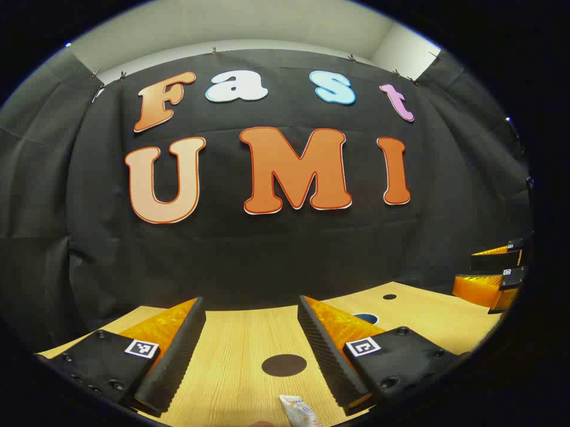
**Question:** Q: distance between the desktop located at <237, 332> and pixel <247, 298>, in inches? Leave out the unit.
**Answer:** 7.1

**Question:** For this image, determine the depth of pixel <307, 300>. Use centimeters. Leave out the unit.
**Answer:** 13.3

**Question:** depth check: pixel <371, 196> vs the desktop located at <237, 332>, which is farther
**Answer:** pixel <371, 196>

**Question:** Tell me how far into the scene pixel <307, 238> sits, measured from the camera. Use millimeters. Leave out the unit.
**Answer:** 623

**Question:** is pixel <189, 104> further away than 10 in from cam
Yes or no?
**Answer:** yes

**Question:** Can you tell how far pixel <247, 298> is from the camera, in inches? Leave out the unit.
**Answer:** 22.8

